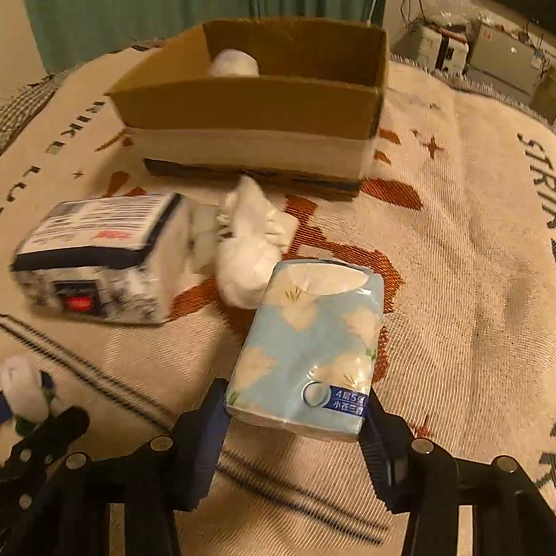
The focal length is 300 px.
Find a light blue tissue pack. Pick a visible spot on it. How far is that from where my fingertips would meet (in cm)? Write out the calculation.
Where the fingertips would meet: pixel (293, 392), depth ≈ 12.9 cm
Light blue tissue pack: pixel (301, 376), depth ≈ 10.3 cm
Forward = object depth − fingertip depth = 10.3 − 12.9 = -2.6 cm
Right of the fingertips ≈ 0.3 cm
Down from the fingertips ≈ -1.3 cm
Straight-line distance = √(forward² + right² + down²) = √((-2.6)² + 0.3² + (-1.3)²) = 2.9 cm
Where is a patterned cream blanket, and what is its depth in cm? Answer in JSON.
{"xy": [512, 346], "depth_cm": 17.7}
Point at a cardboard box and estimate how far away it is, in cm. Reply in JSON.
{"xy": [304, 121], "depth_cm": 17.6}
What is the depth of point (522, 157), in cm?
24.9
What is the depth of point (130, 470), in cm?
6.2
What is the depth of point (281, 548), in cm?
13.5
